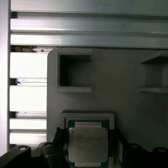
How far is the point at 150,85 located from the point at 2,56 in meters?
0.179

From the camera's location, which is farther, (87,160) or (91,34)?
(91,34)

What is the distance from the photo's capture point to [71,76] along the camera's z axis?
0.525 feet

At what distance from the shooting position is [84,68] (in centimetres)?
16.1

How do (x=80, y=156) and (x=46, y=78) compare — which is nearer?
(x=80, y=156)

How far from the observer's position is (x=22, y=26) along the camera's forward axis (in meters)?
0.164

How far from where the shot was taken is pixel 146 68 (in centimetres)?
16.3

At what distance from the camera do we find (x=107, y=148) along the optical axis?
14.6 cm

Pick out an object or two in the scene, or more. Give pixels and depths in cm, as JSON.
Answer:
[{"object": "light grey holder", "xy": [115, 87], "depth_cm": 16.2}, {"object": "cpu", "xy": [88, 145], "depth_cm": 14.6}]

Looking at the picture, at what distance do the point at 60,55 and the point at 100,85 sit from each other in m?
0.062

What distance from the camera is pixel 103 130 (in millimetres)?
147

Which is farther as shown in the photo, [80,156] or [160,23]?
[160,23]

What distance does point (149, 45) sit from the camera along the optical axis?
6.70 inches

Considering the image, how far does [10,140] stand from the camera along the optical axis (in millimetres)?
164

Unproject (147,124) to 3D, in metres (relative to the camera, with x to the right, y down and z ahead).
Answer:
(0.075, 0.047, 0.163)

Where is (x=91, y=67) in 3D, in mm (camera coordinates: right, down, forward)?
(9, -19, 161)

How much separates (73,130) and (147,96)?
9.4 cm

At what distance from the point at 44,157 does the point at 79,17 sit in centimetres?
15.2
